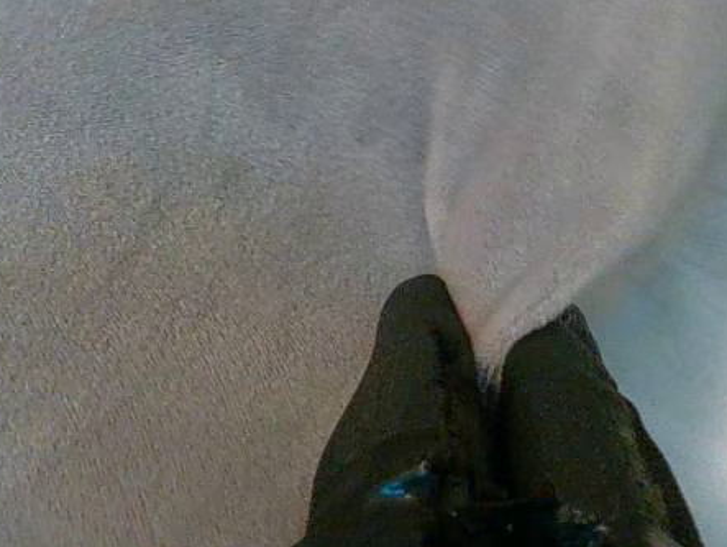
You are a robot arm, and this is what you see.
### Say the depth of the spot at pixel x=189, y=110. Answer in centimetres. A rough figure will do. Use a full sentence.
The spot at pixel x=189, y=110 has a depth from the camera of 12 cm.

### Camera distance of the spot at pixel x=532, y=413, in centimetres? A rough figure will do. Use a full sentence.
Looking through the camera, the spot at pixel x=532, y=413 is about 7 cm away.

### distance camera the spot at pixel x=173, y=467
Answer in centimetres. A rough figure will do. Use a full sentence.
In camera coordinates, the spot at pixel x=173, y=467 has a depth of 10 cm.

### Which one is farther, camera-wise: the spot at pixel x=173, y=40 or the spot at pixel x=580, y=240? Use a full sentence.
Between the spot at pixel x=580, y=240 and the spot at pixel x=173, y=40, the one that lies farther from the camera is the spot at pixel x=173, y=40.

### Let me check the distance from the spot at pixel x=173, y=40 to the spot at pixel x=96, y=186. Answer in centimetres. A rough figure will do. Use a full sentence.
The Euclidean distance from the spot at pixel x=173, y=40 to the spot at pixel x=96, y=186 measures 3 cm.

### How far are the spot at pixel x=189, y=110 and the spot at pixel x=173, y=467 from each other, in centimetres? A rough figure will do. Use a full sentence.
Going straight from the spot at pixel x=189, y=110 to the spot at pixel x=173, y=467 covers 6 cm.

### Are the camera and the spot at pixel x=338, y=82 separated by more than 20 cm?
no

